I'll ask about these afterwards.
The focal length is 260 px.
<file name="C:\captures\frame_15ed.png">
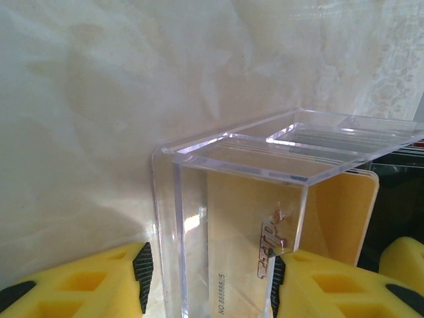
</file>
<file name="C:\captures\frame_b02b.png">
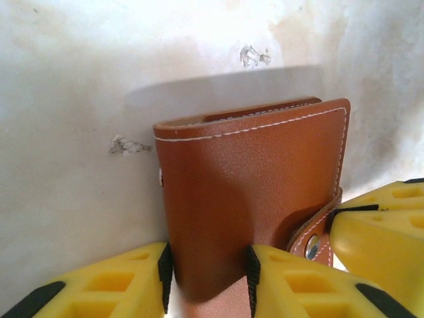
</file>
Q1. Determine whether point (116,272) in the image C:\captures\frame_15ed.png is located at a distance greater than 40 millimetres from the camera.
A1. Yes.

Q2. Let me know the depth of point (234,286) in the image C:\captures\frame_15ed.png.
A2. 106 millimetres.

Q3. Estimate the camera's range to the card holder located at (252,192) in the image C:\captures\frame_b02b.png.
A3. 85 millimetres.

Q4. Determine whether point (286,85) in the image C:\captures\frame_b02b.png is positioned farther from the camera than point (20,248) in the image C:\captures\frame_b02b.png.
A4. Yes.

